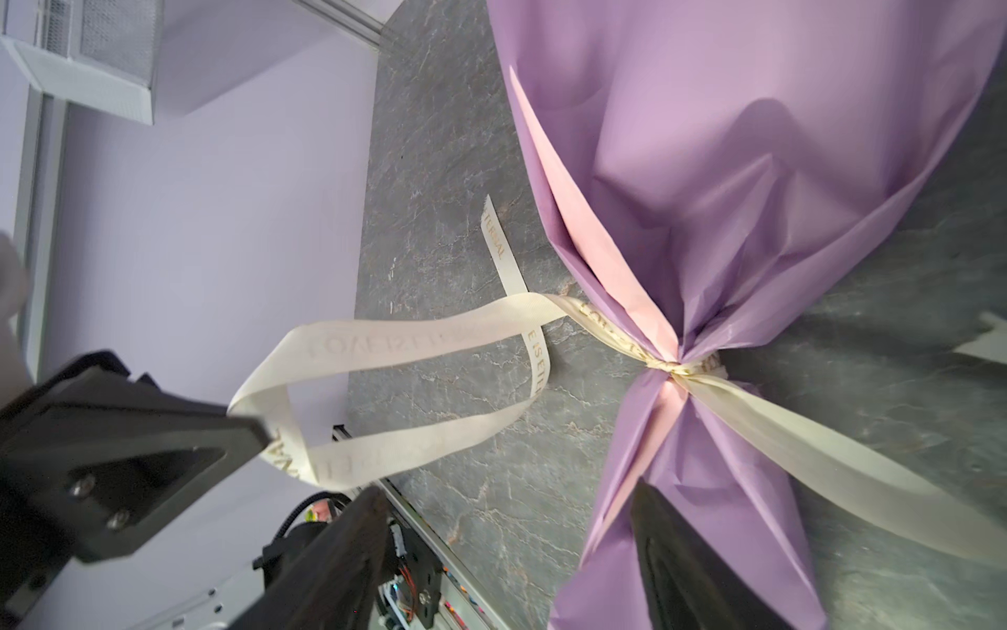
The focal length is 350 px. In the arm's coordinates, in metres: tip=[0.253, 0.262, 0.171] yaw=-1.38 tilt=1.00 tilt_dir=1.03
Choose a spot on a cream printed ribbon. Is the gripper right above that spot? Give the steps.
Cream printed ribbon: at (826, 453)
Going straight down, the gripper lands at: (679, 440)
Offset right in the picture ≈ 0.052 m
Offset up in the picture ≈ 0.004 m
Picture right, in the arm's axes = (cos(yaw), sin(yaw)) = (cos(-1.38), sin(-1.38)) = (0.190, -0.982)
Picture up, in the arm's axes = (-sin(yaw), cos(yaw)) = (0.982, 0.190)
Move = offset right × picture right + offset up × picture up = 0.052 × (0.190, -0.982) + 0.004 × (0.982, 0.190) = (0.014, -0.050) m
Goal = tip + move = (0.253, 0.262) + (0.014, -0.050) = (0.267, 0.212) m
Length of the move = √(0.014² + (-0.050)²) = 0.052 m
Lined up (within 0.02 m)? 0.052 ≥ 0.02, so no
